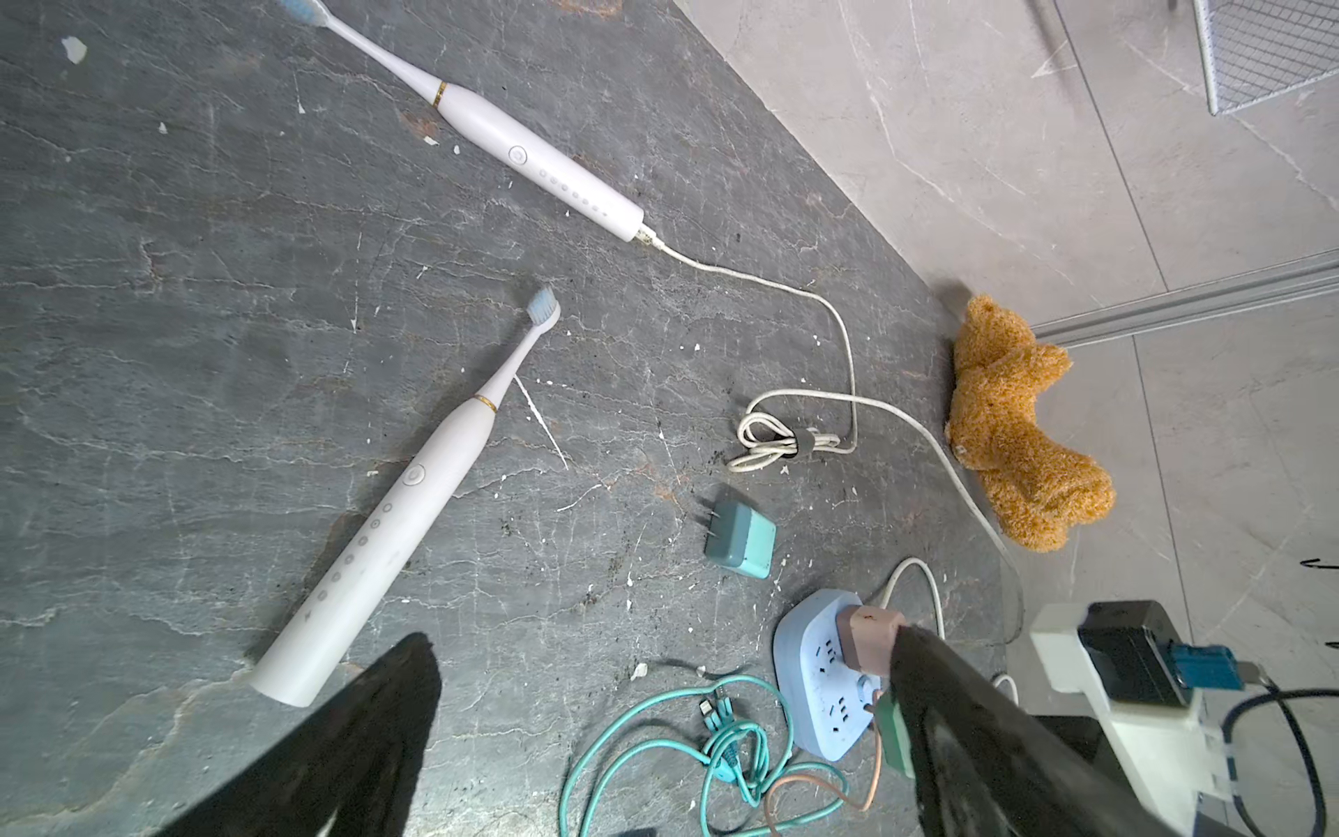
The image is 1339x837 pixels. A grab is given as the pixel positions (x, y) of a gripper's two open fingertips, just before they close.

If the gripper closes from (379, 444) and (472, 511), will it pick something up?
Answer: Yes

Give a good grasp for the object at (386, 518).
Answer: [[404, 430], [481, 483]]

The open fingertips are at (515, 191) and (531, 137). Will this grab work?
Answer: Yes

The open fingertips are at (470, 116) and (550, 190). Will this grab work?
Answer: No

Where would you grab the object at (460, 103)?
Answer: [[562, 238], [578, 158]]

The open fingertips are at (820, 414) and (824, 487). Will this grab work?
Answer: No

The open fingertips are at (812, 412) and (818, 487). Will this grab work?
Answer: No

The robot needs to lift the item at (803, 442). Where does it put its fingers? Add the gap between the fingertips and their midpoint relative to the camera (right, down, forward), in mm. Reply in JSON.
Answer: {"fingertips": [[786, 407], [790, 485]], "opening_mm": 65, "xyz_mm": [107, 37, 413]}

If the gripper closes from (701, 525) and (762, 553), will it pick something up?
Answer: Yes

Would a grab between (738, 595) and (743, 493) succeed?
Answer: Yes

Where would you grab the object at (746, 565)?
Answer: [[727, 595], [738, 488]]

